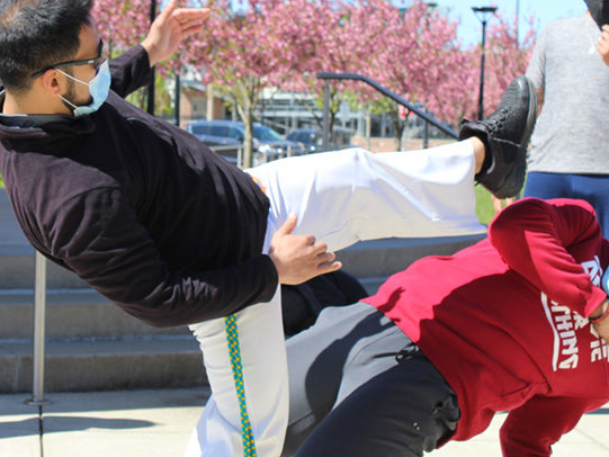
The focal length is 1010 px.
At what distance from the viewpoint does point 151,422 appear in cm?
437

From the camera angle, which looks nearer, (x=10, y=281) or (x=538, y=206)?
(x=538, y=206)

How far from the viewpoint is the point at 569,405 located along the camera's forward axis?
287 centimetres

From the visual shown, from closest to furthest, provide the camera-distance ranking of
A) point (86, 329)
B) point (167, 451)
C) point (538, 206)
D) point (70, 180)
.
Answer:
point (70, 180) < point (538, 206) < point (167, 451) < point (86, 329)

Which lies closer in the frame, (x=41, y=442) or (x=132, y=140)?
(x=132, y=140)

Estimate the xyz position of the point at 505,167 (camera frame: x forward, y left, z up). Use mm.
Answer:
(2951, -579, 178)

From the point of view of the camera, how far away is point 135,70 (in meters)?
2.94

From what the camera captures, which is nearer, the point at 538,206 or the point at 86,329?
the point at 538,206

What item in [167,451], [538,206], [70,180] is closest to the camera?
[70,180]

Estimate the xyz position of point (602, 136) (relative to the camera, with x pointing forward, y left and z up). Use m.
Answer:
(4.41, -1.28, 0.39)

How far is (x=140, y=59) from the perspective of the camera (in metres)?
2.99

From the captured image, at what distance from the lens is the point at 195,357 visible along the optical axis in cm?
496

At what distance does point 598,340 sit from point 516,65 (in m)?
31.9

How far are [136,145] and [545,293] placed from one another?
1.12m

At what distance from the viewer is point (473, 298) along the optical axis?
2.72m

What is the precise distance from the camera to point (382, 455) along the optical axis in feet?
8.36

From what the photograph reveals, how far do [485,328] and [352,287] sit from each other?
76.7 inches

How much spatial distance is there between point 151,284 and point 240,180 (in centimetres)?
44

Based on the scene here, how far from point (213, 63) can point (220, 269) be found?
893 inches

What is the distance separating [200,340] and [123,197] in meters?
0.54

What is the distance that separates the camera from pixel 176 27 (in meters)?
3.15

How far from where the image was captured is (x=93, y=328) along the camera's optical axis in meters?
5.09

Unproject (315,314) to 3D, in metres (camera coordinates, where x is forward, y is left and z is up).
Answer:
(4.38, -0.05, -0.37)
